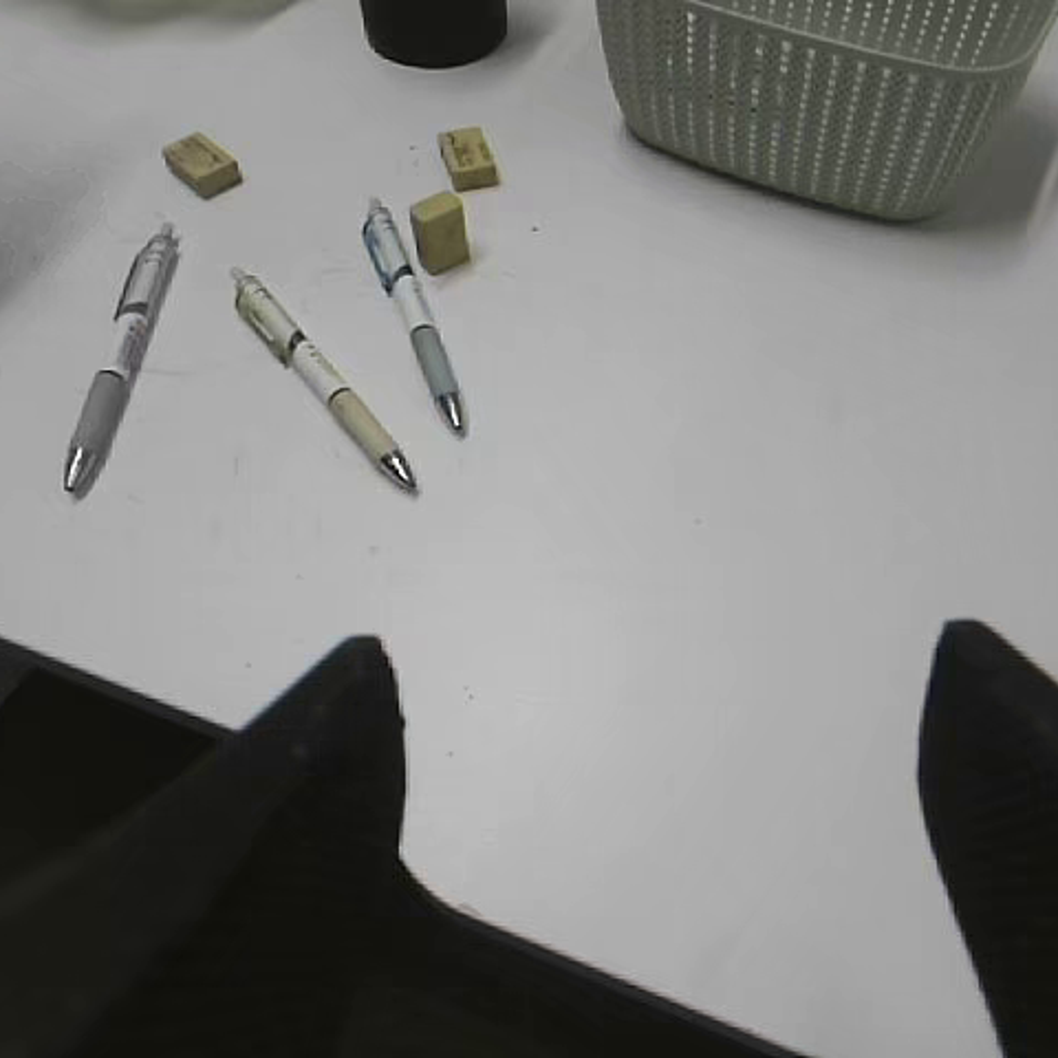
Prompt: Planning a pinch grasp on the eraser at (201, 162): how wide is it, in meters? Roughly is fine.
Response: 0.03 meters

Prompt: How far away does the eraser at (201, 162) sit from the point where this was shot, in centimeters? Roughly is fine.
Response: 51 centimeters

